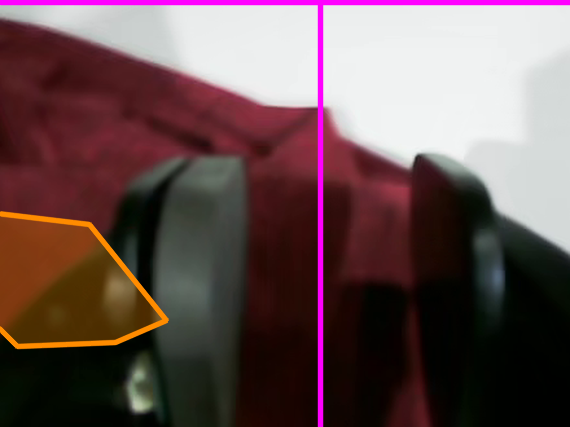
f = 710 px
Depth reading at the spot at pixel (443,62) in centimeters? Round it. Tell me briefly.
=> About 18 cm from the camera.
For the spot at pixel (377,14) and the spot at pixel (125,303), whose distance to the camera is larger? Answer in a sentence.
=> That's the spot at pixel (377,14).
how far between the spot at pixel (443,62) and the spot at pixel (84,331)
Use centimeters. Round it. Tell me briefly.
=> roughly 13 cm
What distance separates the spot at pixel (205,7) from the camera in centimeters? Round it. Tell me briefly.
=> Somewhere near 21 cm.
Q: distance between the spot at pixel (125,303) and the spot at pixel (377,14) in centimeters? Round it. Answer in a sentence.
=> They're about 13 cm apart.
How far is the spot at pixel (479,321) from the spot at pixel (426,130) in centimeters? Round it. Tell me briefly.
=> About 11 cm apart.
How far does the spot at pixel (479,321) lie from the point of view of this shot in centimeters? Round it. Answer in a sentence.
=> It's 8 cm away.
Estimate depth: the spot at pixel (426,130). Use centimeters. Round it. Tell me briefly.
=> Maybe 18 cm.
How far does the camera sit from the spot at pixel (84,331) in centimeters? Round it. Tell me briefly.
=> Depth: 8 cm.
